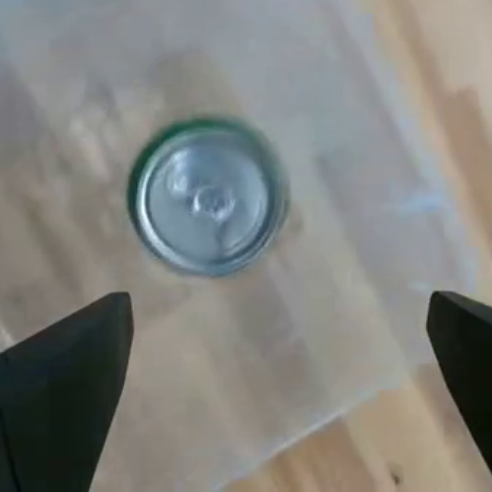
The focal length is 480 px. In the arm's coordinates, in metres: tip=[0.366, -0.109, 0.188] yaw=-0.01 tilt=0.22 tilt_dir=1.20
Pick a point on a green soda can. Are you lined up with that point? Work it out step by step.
Green soda can: pixel (206, 199)
Going straight down, the gripper lands at: (254, 250)
Gap right in the picture: about -0.018 m
Gap up in the picture: about 0.020 m
Picture right, in the arm's axes = (cos(yaw), sin(yaw)) = (cos(-0.01), sin(-0.01)) = (1.000, -0.010)
Picture up, in the arm's axes = (-sin(yaw), cos(yaw)) = (0.010, 1.000)
Move = gap right * picture right + gap up * picture up = -0.018 * (1.000, -0.010) + 0.020 * (0.010, 1.000) = (-0.018, 0.020) m
New position = tip + move = (0.366, -0.109) + (-0.018, 0.020) = (0.348, -0.089) m
Length of the move = sqrt((-0.018)^2 + 0.020^2) = 0.027 m
Lined up (within 0.02 m)? 0.027 >= 0.02, so no
